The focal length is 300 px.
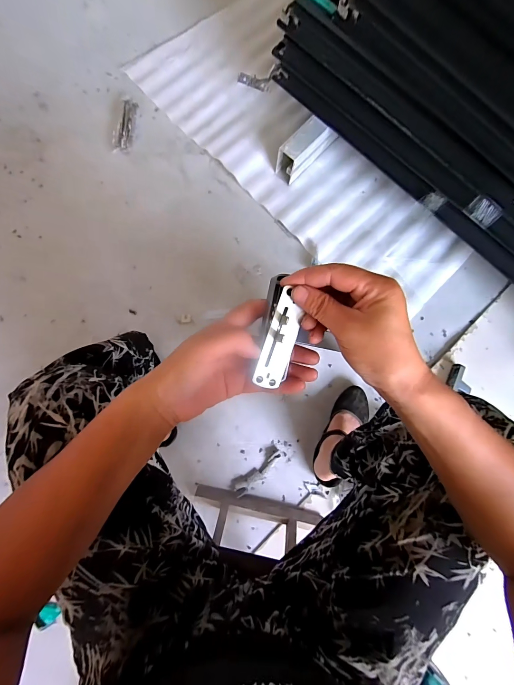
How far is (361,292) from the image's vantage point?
0.24 meters

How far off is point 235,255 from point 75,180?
0.50m

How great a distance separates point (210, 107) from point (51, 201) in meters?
0.55

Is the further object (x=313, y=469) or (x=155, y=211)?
(x=155, y=211)

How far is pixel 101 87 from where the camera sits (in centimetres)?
91.0

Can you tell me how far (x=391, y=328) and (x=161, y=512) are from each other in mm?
316

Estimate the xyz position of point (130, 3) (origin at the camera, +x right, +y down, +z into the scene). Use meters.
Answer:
(-0.401, -1.073, 0.955)

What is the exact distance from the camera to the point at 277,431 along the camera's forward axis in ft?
2.59

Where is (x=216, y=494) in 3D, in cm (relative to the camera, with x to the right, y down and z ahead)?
(-9.9, 37.3, 73.9)

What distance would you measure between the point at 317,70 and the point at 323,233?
0.38 m

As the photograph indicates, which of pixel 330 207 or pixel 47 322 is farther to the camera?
pixel 330 207

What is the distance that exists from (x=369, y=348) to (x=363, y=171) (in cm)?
89.3

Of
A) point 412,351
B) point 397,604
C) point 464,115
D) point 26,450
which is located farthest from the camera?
point 464,115

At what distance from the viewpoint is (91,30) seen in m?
0.92

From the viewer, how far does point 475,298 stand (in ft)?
2.88

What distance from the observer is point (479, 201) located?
68.5 cm

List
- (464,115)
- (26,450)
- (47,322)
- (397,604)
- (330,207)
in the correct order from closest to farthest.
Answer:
(26,450)
(397,604)
(464,115)
(47,322)
(330,207)

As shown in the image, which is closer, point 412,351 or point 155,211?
point 412,351

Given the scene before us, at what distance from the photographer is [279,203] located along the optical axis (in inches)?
34.43

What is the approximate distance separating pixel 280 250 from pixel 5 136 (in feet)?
2.79

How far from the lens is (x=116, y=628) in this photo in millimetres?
319

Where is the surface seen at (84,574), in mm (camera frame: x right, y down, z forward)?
(-167, 225, 292)

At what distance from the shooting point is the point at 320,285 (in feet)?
0.83
